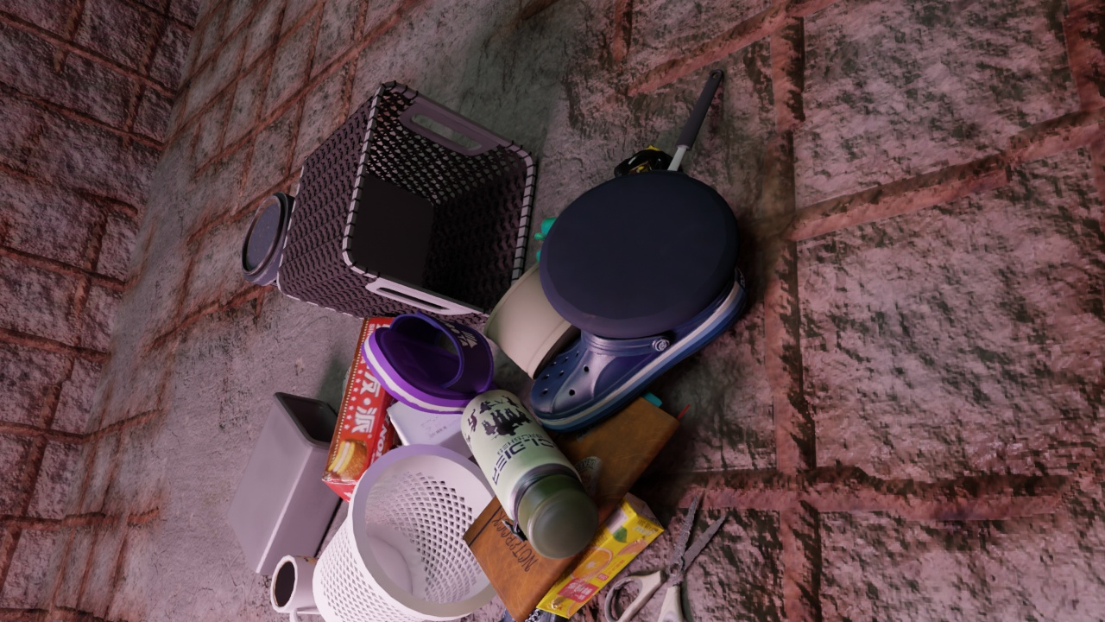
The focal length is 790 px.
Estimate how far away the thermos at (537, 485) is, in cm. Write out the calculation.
Opposite edges: (482, 393), (578, 554)
True size across the view ≈ 18.3 cm
Apparent size = √((578 − 482)² + (554 − 393)²) = 187 px
Depth = focal length × true size ÷ apparent size = 790 × 18.3 ÷ 187 = 77.3 cm
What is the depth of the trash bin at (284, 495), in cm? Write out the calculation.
Opposite edges: (325, 402), (257, 573)
True size across the view ≈ 28.9 cm
Apparent size = √((325 − 257)² + (573 − 402)²) = 184 px
Depth = focal length × true size ÷ apparent size = 790 × 28.9 ÷ 184 = 124.1 cm
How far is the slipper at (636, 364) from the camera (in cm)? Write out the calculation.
Opposite edges: (539, 420), (740, 272)
True size across the view ≈ 24.9 cm
Apparent size = √((740 − 539)² + (420 − 272)²) = 250 px
Depth = focal length × true size ÷ apparent size = 790 × 24.9 ÷ 250 = 78.7 cm
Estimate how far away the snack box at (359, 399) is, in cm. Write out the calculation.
Opposite edges: (391, 317), (347, 501)
True size across the view ≈ 25.3 cm
Apparent size = √((391 − 347)² + (501 − 317)²) = 189 px
Depth = focal length × true size ÷ apparent size = 790 × 25.3 ÷ 189 = 105.8 cm
